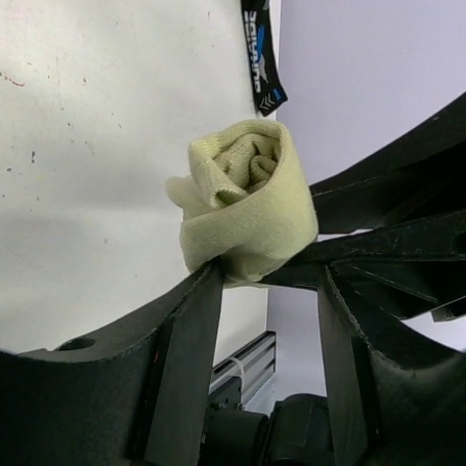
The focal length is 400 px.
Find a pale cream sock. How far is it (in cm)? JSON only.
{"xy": [246, 202], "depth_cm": 11.4}
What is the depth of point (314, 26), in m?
0.70
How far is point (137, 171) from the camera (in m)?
0.30
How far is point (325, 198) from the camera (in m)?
0.16
